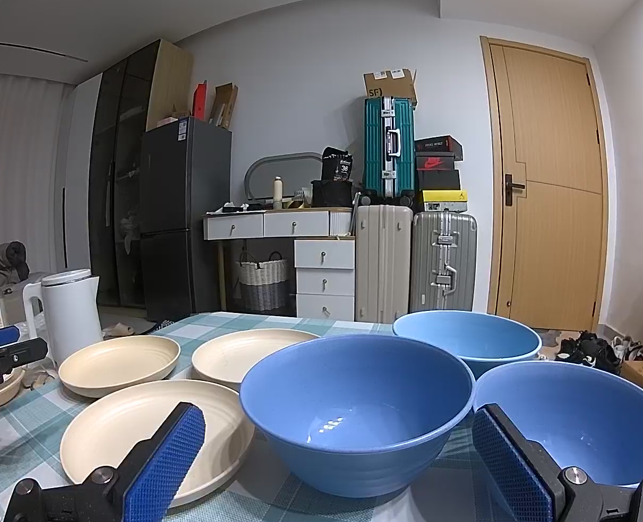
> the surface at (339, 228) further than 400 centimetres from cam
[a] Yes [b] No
[b]
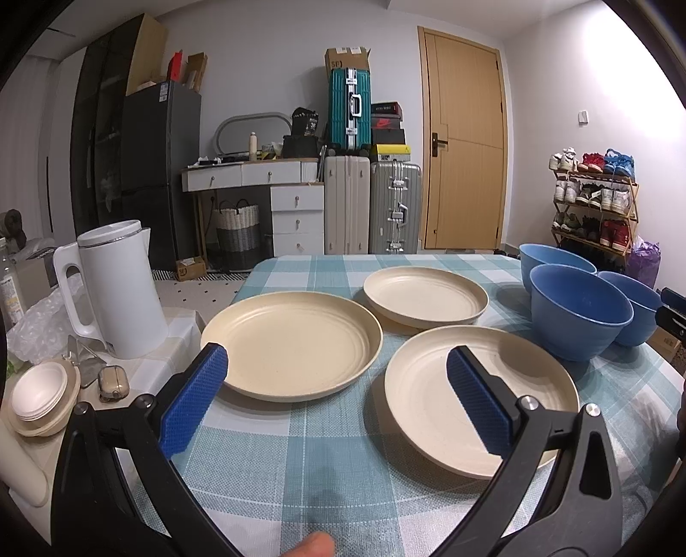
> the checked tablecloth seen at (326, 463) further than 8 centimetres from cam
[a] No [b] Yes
[b]
